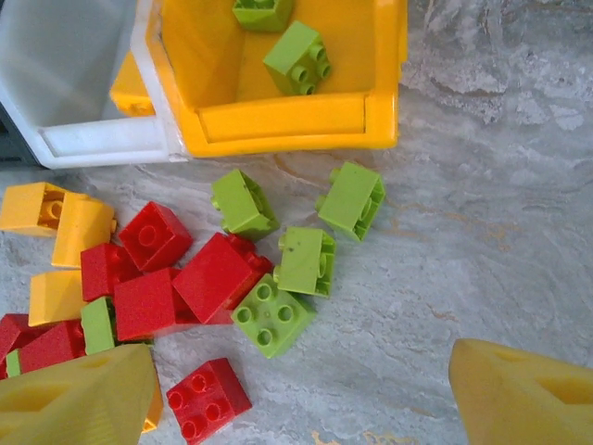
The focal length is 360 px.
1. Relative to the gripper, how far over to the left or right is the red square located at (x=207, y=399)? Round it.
left: 5 centimeters
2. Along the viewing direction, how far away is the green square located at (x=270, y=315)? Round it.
19 centimeters
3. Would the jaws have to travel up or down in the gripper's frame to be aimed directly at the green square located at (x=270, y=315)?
down
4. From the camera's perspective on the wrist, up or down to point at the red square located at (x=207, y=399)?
down
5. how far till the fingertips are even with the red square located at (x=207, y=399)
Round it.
6 centimeters
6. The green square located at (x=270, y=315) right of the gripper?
no
